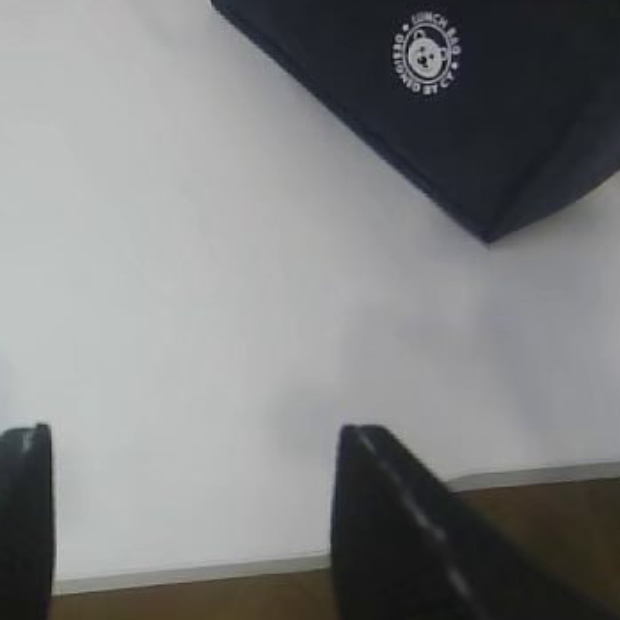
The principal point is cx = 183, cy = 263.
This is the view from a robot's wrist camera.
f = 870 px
Question: How many millimeters is the small white emblem from the camera along each axis? The axes are x right, y down, z forward; give signed x, y, z.
Answer: (94, -83, 335)

